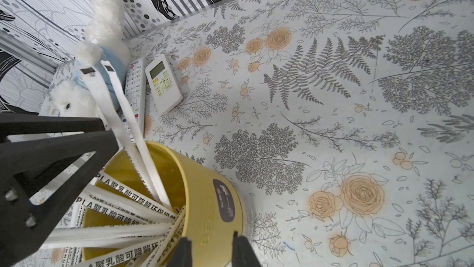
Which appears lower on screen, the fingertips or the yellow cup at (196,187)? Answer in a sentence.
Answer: The fingertips are lower in the image.
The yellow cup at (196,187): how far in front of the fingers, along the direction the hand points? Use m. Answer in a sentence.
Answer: Along the tool axis, the yellow cup at (196,187) sits beyond the tool tip by 0.069 m.
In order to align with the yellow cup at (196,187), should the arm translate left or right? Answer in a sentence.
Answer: Relative to the end effector, the yellow cup at (196,187) falls on the left.
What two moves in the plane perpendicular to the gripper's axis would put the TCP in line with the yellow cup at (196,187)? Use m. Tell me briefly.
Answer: Move 0.013 m to the left and 0.030 m down.
